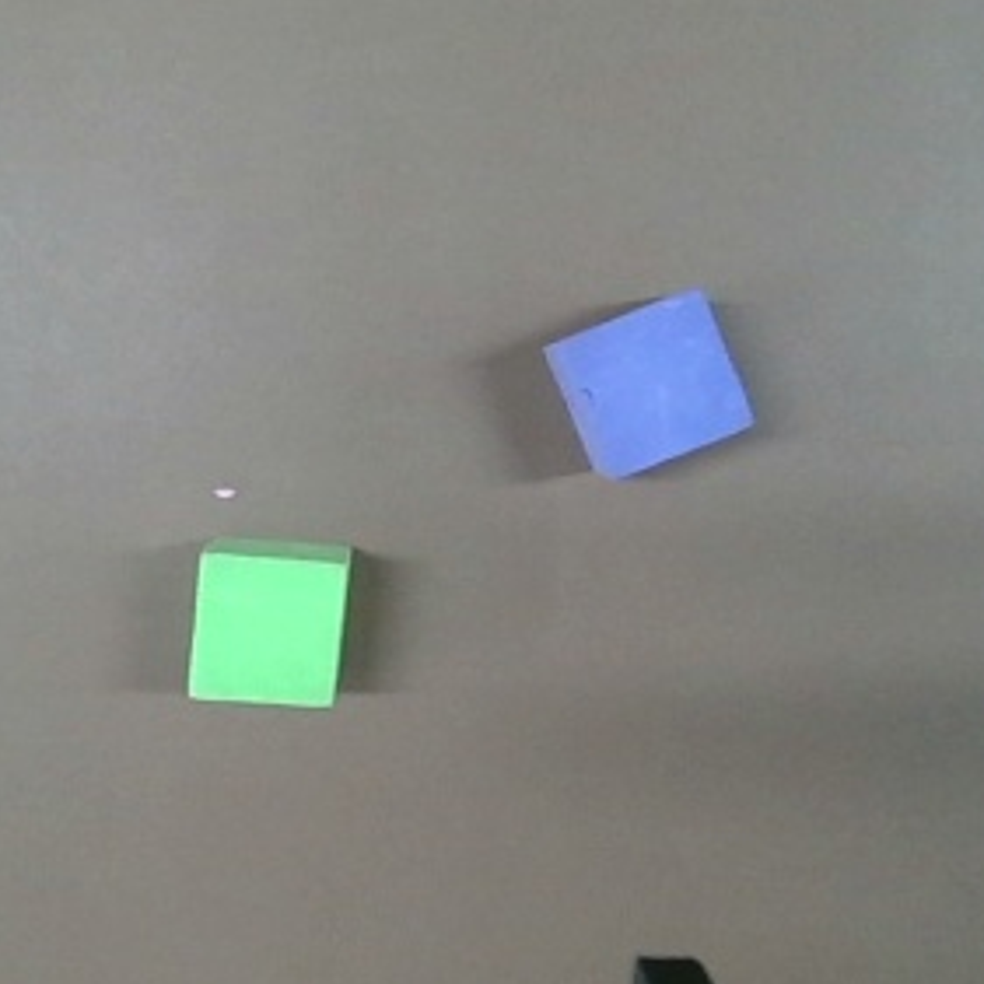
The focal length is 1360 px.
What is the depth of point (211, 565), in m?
0.55
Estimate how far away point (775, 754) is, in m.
0.60
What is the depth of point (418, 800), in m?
0.61
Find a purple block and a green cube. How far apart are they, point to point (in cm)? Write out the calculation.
Purple block: at (646, 376), depth ~ 53.5 cm
Green cube: at (274, 600), depth ~ 55.0 cm
Difference across the image ~ 17.2 cm
Depth difference = 55.0 - 53.5 = 1.5 cm
Total distance = sqrt(difference across the image**2 + depth difference**2) = sqrt(17.2**2 + 1.5**2) = 17.3 cm
